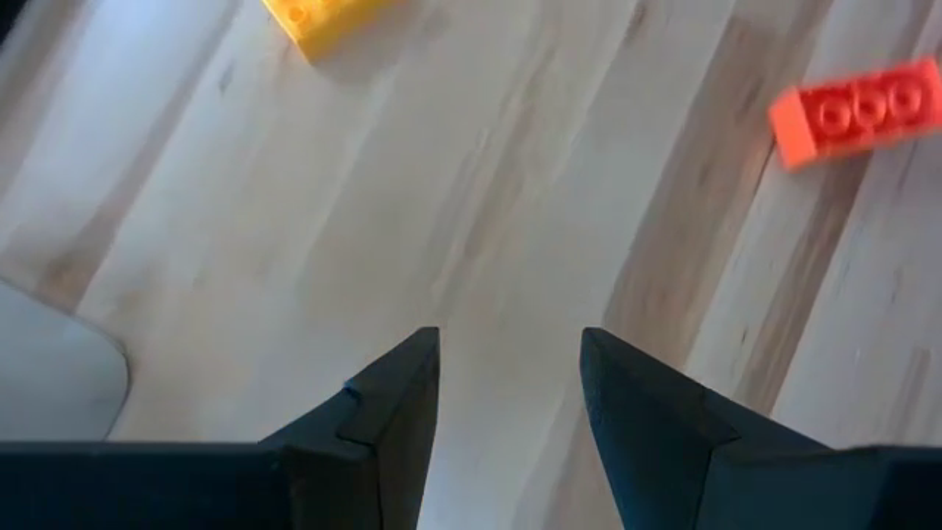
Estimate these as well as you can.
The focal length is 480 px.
Operator: How far left/right must the TCP travel to sit in line with the orange-red block seen at <857, 109> (centimetres)? Tell me briefly.
Robot: Roughly 15.8 cm right for the orange-red block seen at <857, 109>.
Operator: How much farther forward along the tool axis is the orange-red block seen at <857, 109> than the fingertips (centimetres)? Tell me briefly.
Robot: 12.4 cm from the fingertips.
Operator: vertical offset of the orange-red block seen at <857, 109> from the tool axis in the gripper's own frame (centimetres)? Tell me briefly.
Robot: The orange-red block seen at <857, 109> is 5.1 cm up.
